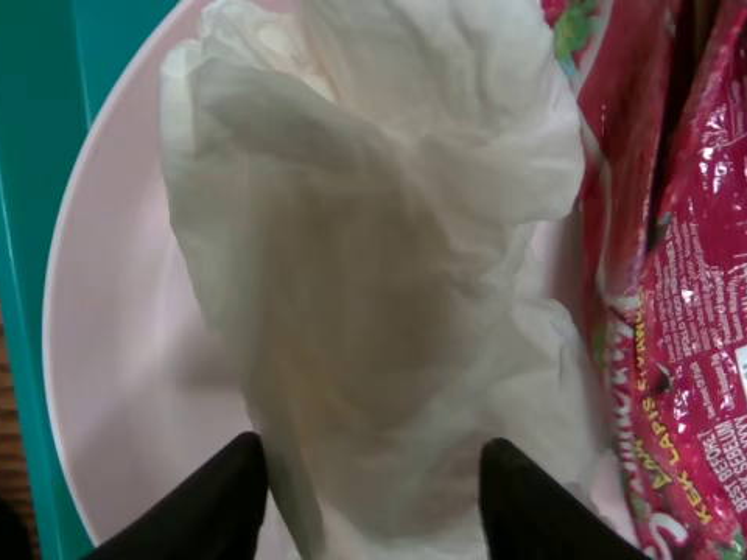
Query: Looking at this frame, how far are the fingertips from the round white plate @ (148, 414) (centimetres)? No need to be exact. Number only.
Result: 5
